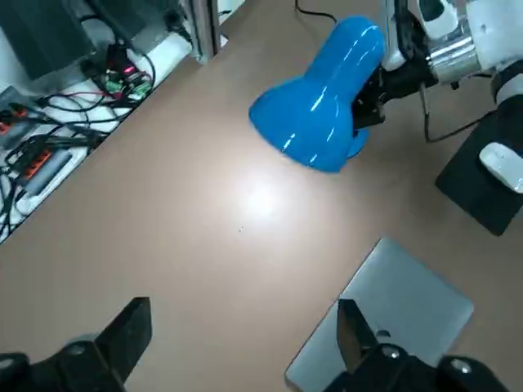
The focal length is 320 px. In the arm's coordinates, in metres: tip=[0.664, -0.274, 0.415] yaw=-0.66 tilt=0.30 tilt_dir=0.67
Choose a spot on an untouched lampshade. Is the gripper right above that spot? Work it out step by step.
Untouched lampshade: pixel (315, 111)
Spot straight below the gripper: (245, 268)
Gap right in the picture ≈ 0.060 m
Gap up in the picture ≈ 0.151 m
Picture right, in the arm's axes = (cos(yaw), sin(yaw)) = (cos(-0.66), sin(-0.66)) = (0.790, -0.613)
Picture up, in the arm's axes = (-sin(yaw), cos(yaw)) = (0.613, 0.790)
Move = gap right · picture right + gap up · picture up = 0.060 · (0.790, -0.613) + 0.151 · (0.613, 0.790) = (0.140, 0.083) m
New position = tip + move = (0.664, -0.274) + (0.140, 0.083) = (0.804, -0.191) m
Length of the move = √(0.140² + 0.083²) = 0.163 m
Lined up (within 0.02 m)? 0.163 ≥ 0.02, so no
